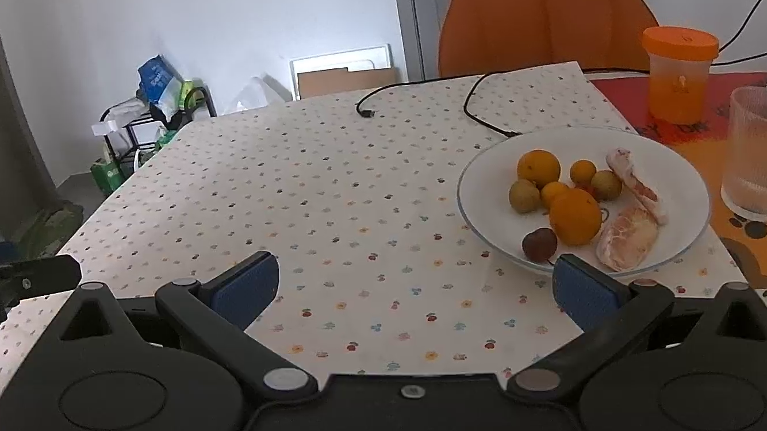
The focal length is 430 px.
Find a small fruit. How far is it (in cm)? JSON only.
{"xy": [539, 166], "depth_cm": 34.7}
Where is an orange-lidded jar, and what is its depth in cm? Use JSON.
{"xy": [683, 54], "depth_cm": 40.7}
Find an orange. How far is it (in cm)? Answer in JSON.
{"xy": [574, 218], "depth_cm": 28.8}
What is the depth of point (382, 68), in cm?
182.8
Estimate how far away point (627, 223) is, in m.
0.280
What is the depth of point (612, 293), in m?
0.089
